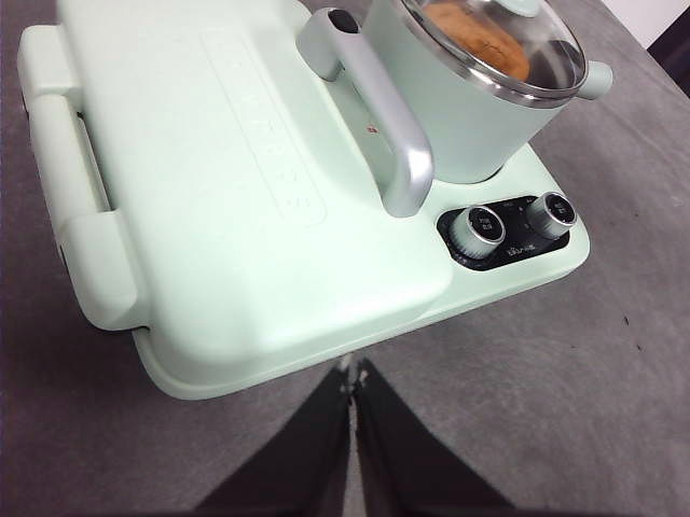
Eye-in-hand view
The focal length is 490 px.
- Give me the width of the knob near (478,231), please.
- 0.037 m.
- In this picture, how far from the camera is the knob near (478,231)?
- 0.323 m.
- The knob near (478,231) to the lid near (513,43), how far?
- 0.137 m.
